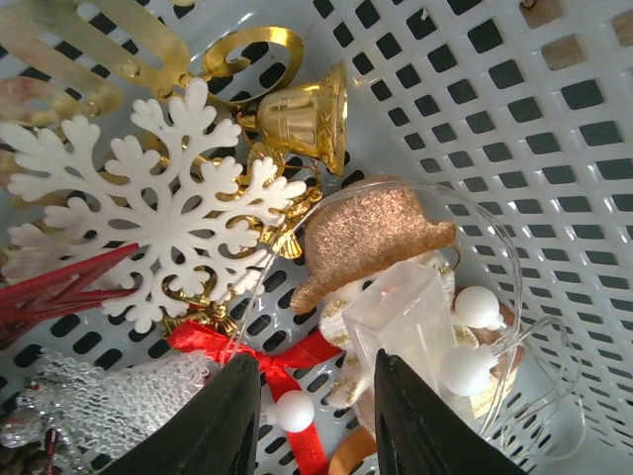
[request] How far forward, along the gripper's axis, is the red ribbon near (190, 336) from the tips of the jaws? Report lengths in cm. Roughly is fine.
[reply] about 3cm
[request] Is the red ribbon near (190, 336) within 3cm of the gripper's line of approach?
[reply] nope
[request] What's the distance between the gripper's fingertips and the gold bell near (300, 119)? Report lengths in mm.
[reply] about 73mm
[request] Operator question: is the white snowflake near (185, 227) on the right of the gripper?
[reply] nope
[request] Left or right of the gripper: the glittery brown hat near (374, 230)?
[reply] right
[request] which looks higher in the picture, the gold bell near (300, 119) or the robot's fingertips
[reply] the gold bell near (300, 119)
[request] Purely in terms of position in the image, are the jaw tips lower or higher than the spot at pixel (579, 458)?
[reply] higher
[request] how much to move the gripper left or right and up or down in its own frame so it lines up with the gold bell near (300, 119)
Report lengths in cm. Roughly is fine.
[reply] 1cm to the left, then 5cm up
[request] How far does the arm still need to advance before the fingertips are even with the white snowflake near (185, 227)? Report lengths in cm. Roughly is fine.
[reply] about 3cm
